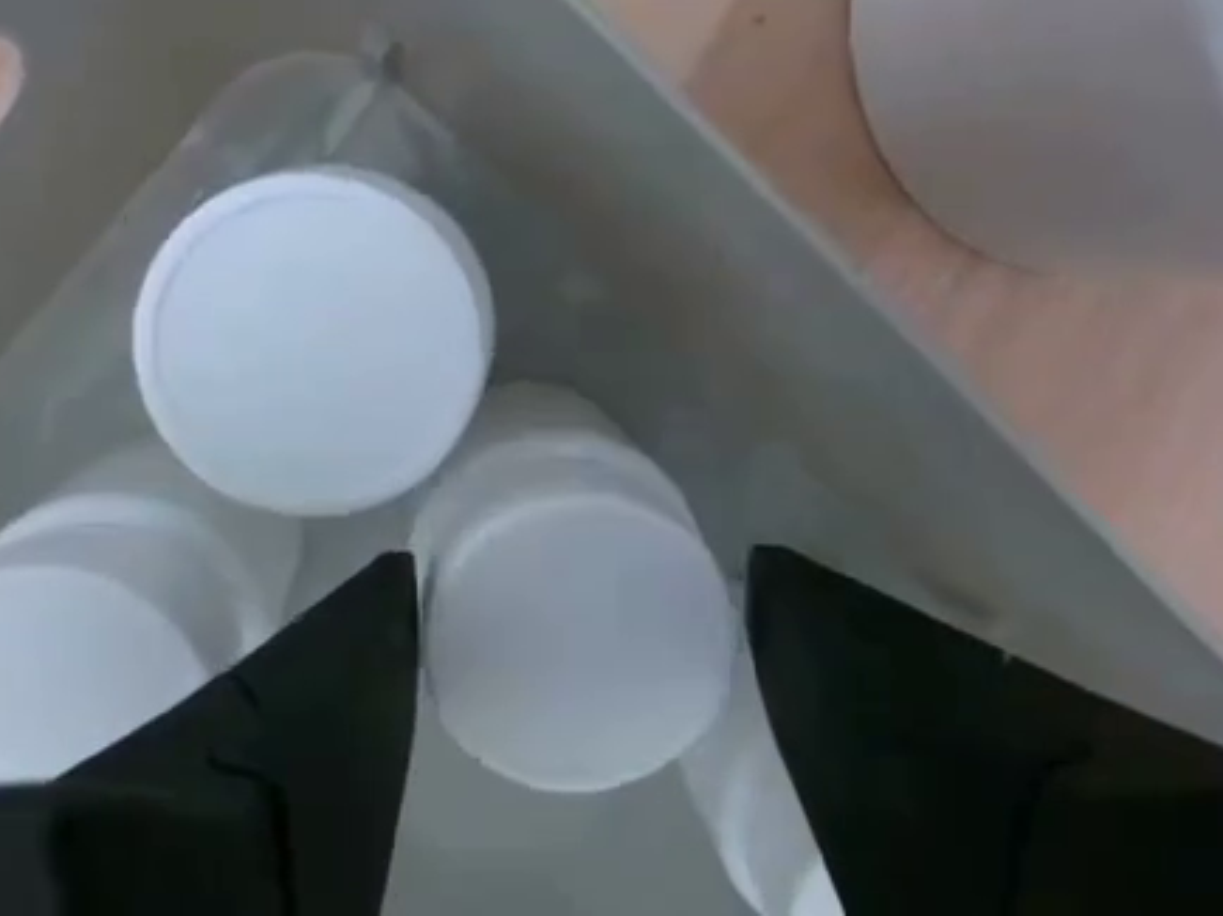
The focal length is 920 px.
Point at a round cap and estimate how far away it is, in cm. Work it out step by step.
Position in the image: (311, 311)
Edge pixels: (133, 341), (491, 341)
Apparent size = 491 - 133 = 358 px
Actual size: about 3.6 cm
Depth = focal length * actual size / apparent size = 920 * 3.6 / 358 = 9.3 cm
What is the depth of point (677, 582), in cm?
10.0
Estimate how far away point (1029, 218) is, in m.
0.14
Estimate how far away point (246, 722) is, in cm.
6.5
